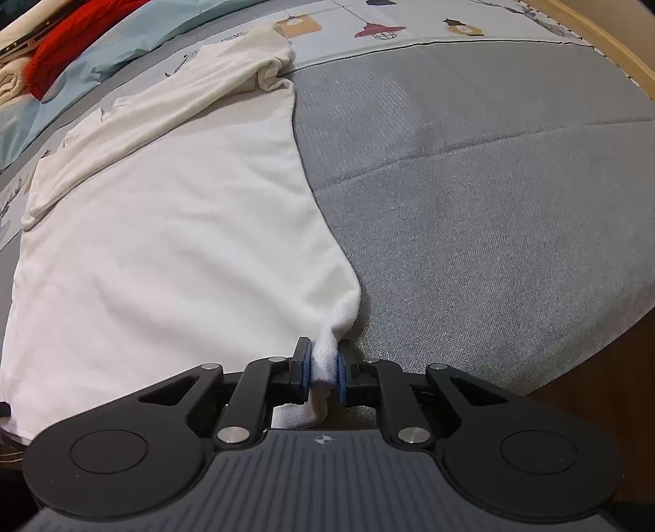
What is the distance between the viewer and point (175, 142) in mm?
285

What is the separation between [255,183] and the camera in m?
0.233

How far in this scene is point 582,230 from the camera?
171mm

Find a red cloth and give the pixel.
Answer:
[69,44]

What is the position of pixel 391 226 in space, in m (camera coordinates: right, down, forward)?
(0.044, -0.032, 0.199)

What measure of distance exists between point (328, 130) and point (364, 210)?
0.315 ft

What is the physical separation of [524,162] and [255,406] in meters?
0.259

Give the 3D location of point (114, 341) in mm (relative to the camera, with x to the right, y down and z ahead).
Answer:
(-170, 53, 201)

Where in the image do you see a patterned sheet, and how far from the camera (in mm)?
(409, 29), 326 mm

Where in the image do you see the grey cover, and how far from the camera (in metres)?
(491, 204), 0.193 metres

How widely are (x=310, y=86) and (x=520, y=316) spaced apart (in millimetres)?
294

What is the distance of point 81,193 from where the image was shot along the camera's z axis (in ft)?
0.972

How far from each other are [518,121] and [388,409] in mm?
291

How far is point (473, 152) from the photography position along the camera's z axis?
21.4 cm

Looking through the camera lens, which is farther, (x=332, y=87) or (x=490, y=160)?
(x=332, y=87)

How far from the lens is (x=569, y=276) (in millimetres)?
161

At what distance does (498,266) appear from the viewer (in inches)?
6.87

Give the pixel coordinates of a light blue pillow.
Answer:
(135, 37)

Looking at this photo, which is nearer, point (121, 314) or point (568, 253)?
point (568, 253)

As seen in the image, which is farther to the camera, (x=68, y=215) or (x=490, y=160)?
(x=68, y=215)

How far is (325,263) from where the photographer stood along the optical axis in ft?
0.626
